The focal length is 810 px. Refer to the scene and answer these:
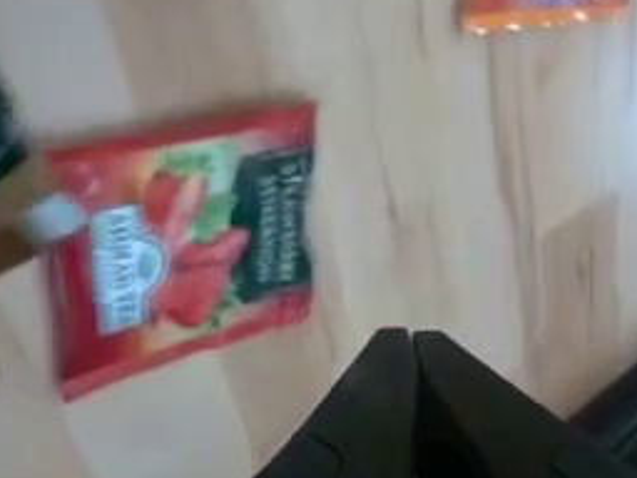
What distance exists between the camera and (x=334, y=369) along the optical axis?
259 millimetres

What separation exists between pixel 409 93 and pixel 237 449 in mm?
117

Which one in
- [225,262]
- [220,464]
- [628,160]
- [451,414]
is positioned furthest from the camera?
[628,160]

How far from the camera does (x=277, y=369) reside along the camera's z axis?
243 millimetres

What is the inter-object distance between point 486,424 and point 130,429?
0.159 metres

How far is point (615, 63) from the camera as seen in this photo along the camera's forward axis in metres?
0.286

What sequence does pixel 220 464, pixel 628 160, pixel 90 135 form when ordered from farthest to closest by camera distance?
1. pixel 628 160
2. pixel 220 464
3. pixel 90 135

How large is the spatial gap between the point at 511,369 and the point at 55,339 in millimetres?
188

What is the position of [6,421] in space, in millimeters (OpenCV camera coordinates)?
(-75, 44, 196)

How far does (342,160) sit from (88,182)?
0.244 ft

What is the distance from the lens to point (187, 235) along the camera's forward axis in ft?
0.661

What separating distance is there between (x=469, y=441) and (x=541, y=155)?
22.0 cm

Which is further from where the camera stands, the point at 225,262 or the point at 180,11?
the point at 225,262

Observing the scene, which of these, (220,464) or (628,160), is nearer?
(220,464)

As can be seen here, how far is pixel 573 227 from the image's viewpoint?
309 millimetres

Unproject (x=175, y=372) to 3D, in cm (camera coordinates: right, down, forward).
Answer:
(-3.8, 3.6, 22.0)

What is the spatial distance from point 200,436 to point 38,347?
0.202 ft

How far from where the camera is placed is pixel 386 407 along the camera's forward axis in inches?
3.19

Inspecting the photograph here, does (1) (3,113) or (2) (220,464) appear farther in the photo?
(2) (220,464)

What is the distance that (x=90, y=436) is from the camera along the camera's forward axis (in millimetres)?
211

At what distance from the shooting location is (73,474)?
0.698ft

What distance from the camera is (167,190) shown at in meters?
0.194

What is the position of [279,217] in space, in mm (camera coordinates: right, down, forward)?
(-10, -6, 218)
